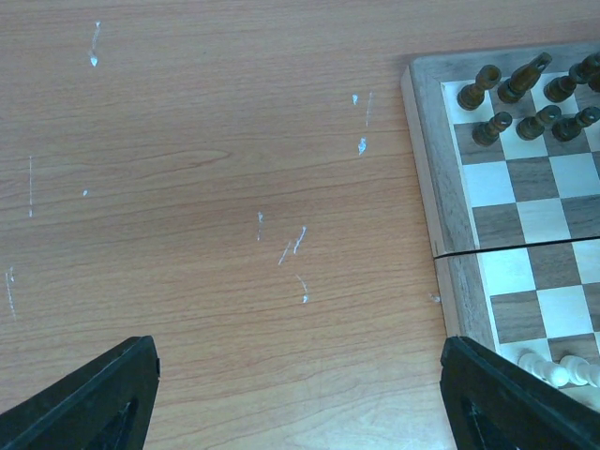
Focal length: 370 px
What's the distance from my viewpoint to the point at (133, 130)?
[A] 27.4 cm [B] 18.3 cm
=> [A] 27.4 cm
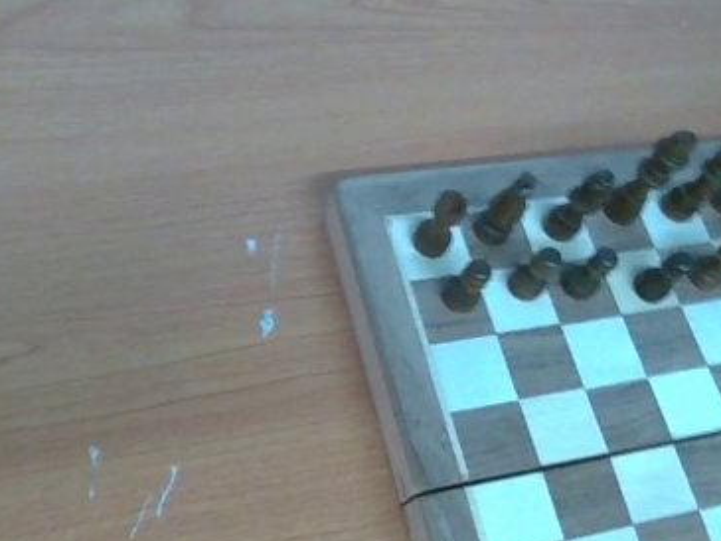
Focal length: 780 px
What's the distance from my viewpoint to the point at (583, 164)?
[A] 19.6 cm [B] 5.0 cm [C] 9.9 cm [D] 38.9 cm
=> [D] 38.9 cm
